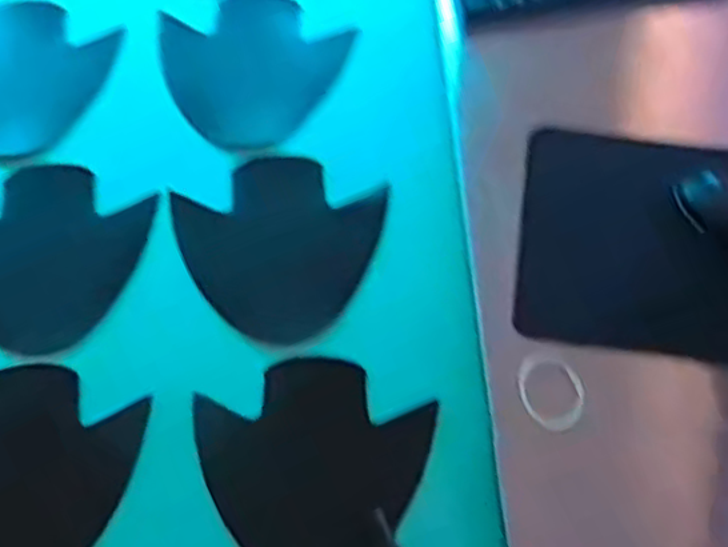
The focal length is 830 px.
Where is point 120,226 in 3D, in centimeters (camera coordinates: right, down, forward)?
(-22.9, -4.4, 78.0)

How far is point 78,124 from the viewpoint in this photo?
0.820 metres

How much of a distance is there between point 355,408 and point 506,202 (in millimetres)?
233

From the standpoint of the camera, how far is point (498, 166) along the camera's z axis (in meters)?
0.770

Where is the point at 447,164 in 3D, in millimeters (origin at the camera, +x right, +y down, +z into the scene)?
(77, -100, 771)

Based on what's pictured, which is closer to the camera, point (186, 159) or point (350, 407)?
point (350, 407)

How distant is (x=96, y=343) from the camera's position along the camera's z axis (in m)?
0.730

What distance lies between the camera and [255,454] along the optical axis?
694mm

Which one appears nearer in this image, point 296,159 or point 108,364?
point 108,364

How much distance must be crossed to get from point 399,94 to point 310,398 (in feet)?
1.009

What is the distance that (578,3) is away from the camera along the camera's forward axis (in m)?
0.840

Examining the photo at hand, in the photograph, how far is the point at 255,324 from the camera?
74.0 cm

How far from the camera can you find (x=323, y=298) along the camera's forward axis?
0.751m

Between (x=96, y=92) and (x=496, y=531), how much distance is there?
0.568 m

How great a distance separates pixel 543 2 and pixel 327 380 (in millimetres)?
438

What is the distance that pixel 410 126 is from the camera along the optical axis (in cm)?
79.3

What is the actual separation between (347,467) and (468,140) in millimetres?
315

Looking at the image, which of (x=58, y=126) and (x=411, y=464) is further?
(x=58, y=126)

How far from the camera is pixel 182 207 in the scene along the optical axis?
31.01 inches

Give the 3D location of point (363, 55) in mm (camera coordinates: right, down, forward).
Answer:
(-1, -219, 836)

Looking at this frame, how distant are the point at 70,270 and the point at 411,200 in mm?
321
